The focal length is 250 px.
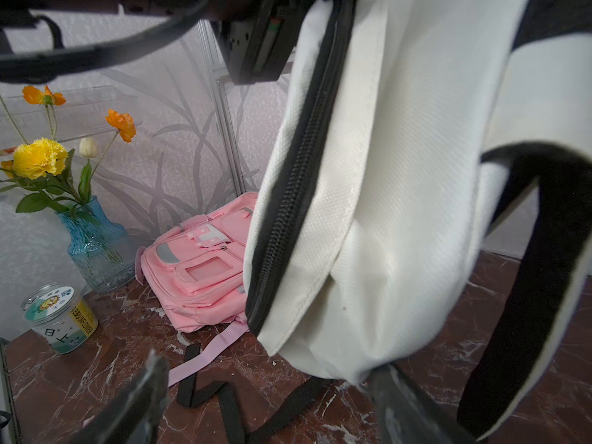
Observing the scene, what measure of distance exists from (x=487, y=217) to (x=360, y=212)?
0.036 metres

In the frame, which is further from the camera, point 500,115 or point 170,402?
point 170,402

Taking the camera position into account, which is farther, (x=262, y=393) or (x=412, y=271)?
(x=262, y=393)

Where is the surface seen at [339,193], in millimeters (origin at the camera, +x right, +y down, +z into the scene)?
(15, -10, 94)

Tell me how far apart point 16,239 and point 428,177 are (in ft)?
2.479

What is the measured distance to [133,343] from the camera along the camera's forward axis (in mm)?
430

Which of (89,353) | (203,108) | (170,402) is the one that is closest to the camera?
(170,402)

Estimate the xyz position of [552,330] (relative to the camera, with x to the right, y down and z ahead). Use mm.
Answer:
(76, 31, 84)

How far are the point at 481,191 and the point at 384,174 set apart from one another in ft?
0.095

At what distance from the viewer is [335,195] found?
0.094 meters

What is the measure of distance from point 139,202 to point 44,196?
0.236 meters

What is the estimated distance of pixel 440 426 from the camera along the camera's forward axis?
66 millimetres

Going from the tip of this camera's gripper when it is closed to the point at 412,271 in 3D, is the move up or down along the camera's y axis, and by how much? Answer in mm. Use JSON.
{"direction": "up", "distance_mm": 37}

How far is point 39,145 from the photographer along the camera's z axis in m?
0.378

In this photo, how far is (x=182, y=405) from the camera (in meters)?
0.340

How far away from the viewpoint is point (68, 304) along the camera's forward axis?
0.410m

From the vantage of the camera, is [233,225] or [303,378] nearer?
[303,378]

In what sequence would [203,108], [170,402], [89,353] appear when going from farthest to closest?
1. [203,108]
2. [89,353]
3. [170,402]

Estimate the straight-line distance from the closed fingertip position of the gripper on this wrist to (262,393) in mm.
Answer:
312

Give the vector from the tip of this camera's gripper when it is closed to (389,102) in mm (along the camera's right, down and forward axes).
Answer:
(45, -93, 4)

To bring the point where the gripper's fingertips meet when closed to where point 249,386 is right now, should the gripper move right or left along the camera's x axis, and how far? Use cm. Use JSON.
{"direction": "left", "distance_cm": 5.9}

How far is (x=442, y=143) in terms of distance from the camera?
86 mm

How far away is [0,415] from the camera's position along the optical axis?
32.9cm

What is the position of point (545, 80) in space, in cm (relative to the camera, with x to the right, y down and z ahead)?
(6.8, -3.6, 7.7)

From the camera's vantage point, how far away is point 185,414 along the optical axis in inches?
13.03

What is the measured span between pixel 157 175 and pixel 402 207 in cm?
76.2

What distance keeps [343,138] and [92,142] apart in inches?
26.29
